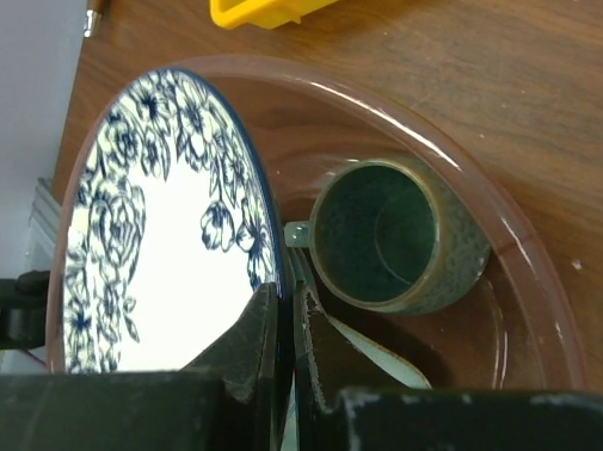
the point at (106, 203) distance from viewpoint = 0.246 m.
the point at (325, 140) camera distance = 0.391 m.
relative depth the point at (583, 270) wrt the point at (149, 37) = -0.305 m.
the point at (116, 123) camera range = 0.222 m.
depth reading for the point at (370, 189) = 0.330 m.
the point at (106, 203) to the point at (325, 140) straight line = 0.199 m.
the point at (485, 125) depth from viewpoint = 0.329 m.
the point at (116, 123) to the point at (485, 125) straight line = 0.242 m.
